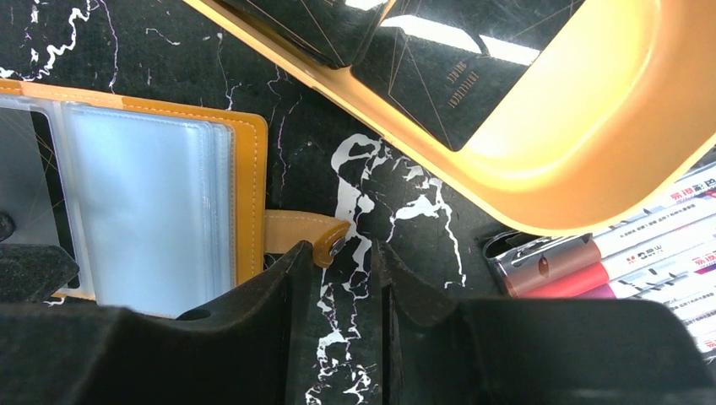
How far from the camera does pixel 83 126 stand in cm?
14.3

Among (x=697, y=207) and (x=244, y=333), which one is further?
(x=697, y=207)

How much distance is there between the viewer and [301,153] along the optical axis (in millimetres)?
155

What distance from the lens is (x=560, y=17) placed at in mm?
130

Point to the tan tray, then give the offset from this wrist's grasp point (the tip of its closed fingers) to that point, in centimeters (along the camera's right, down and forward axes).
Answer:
(515, 181), offset (7.2, -2.8, 0.0)

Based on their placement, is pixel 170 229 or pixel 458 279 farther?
pixel 458 279

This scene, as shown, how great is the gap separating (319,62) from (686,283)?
18.4 cm

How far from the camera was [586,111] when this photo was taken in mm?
140

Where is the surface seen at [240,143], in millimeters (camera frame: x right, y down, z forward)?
(-47, -25, 146)

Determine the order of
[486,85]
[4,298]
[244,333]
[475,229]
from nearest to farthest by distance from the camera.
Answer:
[244,333] → [4,298] → [486,85] → [475,229]

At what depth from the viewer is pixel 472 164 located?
5.84 inches

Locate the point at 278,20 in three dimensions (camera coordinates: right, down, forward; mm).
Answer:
(-24, -56, 110)

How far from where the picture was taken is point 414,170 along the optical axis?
158mm

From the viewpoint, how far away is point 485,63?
0.447ft

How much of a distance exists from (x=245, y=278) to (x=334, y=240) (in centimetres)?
4.4

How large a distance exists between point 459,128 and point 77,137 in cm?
15.3

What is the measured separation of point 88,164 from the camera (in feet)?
0.482

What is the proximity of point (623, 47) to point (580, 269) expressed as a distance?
0.090 m
